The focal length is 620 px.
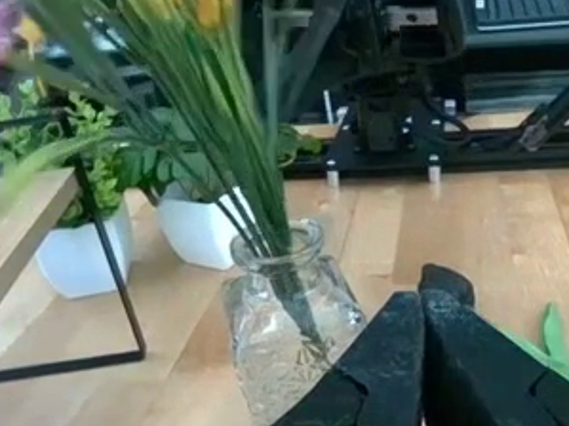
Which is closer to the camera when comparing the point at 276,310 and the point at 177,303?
the point at 276,310

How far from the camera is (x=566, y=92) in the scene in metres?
0.583

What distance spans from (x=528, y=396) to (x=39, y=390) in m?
0.429

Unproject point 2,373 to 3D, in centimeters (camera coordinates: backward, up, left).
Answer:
(-45.6, -11.4, 19.9)

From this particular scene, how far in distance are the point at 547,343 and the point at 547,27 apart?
0.624m

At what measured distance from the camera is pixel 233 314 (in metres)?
0.307

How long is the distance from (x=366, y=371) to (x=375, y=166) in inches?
22.99

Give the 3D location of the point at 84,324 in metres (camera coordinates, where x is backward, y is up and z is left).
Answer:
(-0.496, -0.087, 0.155)

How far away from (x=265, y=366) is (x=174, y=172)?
22.2 centimetres

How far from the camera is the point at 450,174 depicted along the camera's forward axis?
63.9 cm

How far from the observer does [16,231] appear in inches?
12.16

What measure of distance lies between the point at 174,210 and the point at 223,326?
0.368 ft

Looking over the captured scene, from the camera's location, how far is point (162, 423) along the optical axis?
0.385m

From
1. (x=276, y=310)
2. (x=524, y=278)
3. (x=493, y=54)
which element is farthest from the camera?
(x=493, y=54)

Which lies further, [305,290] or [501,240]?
[501,240]

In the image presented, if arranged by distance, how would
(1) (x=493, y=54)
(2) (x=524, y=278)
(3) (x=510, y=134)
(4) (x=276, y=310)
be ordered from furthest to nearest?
(1) (x=493, y=54) > (3) (x=510, y=134) > (2) (x=524, y=278) > (4) (x=276, y=310)

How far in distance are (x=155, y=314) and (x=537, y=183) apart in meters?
0.380

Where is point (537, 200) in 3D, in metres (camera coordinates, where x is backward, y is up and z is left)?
(-0.558, 0.012, -0.238)

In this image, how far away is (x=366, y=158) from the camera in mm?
657

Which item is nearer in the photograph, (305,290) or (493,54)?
(305,290)

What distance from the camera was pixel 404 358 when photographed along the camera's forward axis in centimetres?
7.7

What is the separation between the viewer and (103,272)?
51.5 centimetres

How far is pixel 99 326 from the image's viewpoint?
19.29 inches
